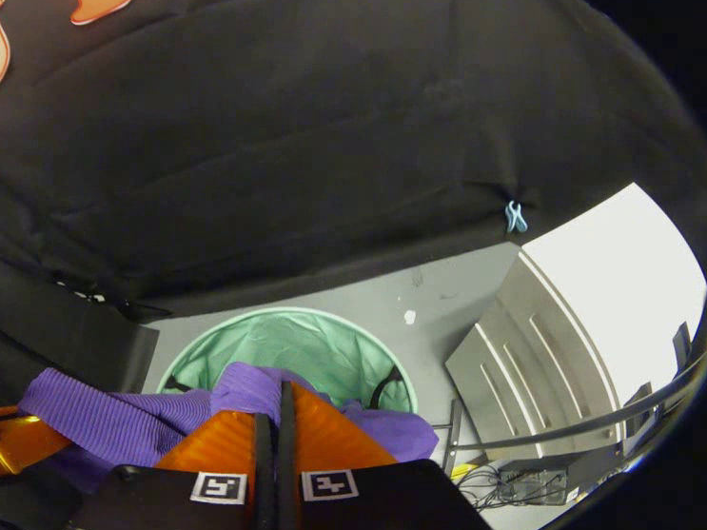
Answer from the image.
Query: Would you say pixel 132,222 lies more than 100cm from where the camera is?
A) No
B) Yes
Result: A) No
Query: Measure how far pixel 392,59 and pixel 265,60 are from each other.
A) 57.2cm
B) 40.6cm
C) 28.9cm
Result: C) 28.9cm
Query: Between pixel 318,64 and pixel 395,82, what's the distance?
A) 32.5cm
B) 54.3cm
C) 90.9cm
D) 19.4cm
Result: D) 19.4cm
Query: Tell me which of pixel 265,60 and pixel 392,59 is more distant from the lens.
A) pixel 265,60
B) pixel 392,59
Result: B) pixel 392,59
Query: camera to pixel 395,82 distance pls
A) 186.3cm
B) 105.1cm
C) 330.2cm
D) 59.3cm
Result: D) 59.3cm
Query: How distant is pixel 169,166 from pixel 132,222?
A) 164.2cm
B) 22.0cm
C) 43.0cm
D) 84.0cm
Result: B) 22.0cm
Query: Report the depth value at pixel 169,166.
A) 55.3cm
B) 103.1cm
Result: A) 55.3cm
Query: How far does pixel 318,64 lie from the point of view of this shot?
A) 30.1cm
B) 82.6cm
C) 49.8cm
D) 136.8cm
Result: C) 49.8cm
